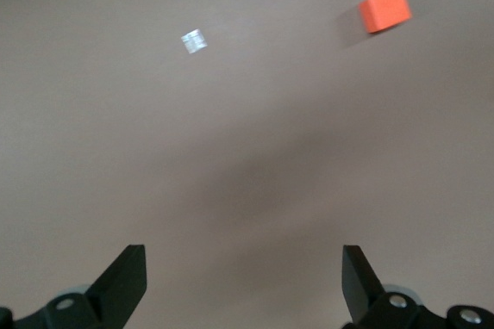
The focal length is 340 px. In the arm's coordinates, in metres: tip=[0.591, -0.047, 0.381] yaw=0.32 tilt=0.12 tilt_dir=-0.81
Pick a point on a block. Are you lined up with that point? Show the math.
Block: at (385, 9)
Going straight down, the gripper lands at: (247, 117)
Gap right in the image ≈ 0.205 m
Gap up in the image ≈ 0.160 m
Image right, in the arm's axes = (cos(yaw), sin(yaw)) = (cos(0.32), sin(0.32)) = (0.949, 0.315)
Image up, in the arm's axes = (-sin(yaw), cos(yaw)) = (-0.315, 0.949)
Move = gap right × image right + gap up × image up = 0.205 × (0.949, 0.315) + 0.160 × (-0.315, 0.949) = (0.144, 0.216) m
Goal = tip + move = (0.591, -0.047) + (0.144, 0.216) = (0.735, 0.169) m
Distance to move = √(0.144² + 0.216²) = 0.260 m
Lined up (within 0.02 m)? 0.260 ≥ 0.02, so no
